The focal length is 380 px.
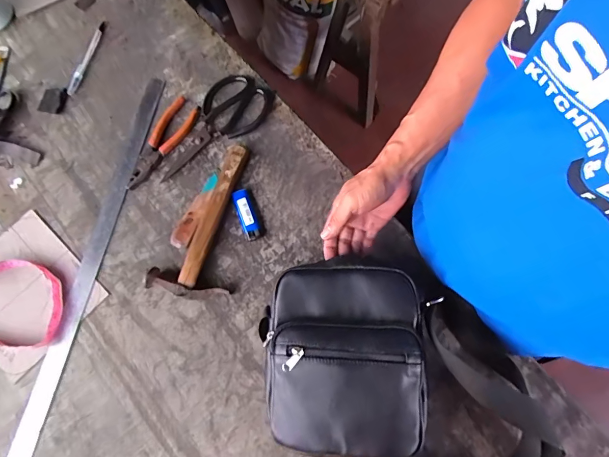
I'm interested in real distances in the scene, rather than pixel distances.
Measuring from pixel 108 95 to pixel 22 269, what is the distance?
0.306 metres

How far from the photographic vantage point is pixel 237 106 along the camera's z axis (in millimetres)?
621

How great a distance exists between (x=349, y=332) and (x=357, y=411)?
0.286ft

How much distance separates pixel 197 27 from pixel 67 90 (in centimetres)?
24.6

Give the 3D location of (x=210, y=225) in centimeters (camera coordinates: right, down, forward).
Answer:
(-13.7, -0.5, 54.8)

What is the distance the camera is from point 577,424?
48.4 cm

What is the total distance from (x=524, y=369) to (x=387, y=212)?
0.281 meters

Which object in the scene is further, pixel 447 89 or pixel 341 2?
pixel 341 2

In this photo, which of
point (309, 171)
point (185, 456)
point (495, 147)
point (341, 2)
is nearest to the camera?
point (495, 147)

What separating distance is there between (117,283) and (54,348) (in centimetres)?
11.6

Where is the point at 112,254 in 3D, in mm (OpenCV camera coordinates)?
(-285, 38, 559)

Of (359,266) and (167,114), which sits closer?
(359,266)

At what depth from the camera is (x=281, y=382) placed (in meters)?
0.442

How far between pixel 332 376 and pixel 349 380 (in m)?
0.021

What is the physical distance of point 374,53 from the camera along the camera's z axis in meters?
1.216

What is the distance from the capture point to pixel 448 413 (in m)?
0.481

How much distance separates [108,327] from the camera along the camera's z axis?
52.8cm

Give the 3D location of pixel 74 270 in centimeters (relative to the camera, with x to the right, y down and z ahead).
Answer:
(-33.8, 6.2, 55.4)

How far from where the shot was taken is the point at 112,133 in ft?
2.004

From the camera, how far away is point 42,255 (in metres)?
0.560

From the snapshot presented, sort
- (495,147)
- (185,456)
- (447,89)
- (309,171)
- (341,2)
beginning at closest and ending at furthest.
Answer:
(495,147) → (447,89) → (185,456) → (309,171) → (341,2)

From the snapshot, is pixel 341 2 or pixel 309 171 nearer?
pixel 309 171

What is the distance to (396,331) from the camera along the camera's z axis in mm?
446
